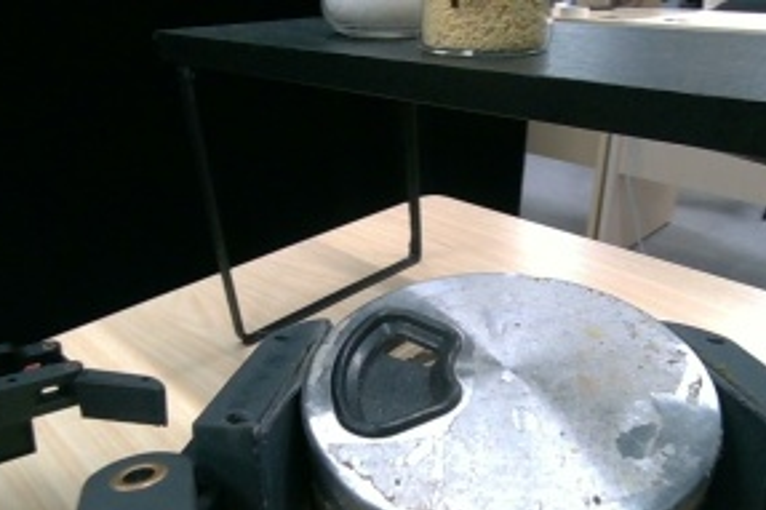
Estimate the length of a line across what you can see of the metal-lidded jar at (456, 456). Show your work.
True span ~ 5.1 cm
Opposite edges: (313, 456), (716, 456)
Span in the image = 716 - 313 = 403 px
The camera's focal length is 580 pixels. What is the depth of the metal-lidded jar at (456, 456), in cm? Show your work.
Depth = focal length * true span / span in the image = 580 * 5.1 / 403 = 7.3 cm
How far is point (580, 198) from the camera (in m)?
2.545
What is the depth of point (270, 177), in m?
1.367
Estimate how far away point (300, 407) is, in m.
0.083
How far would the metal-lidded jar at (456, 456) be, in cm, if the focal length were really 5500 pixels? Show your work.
Depth = focal length * true span / span in the image = 5500 * 5.1 / 403 = 69.6 cm
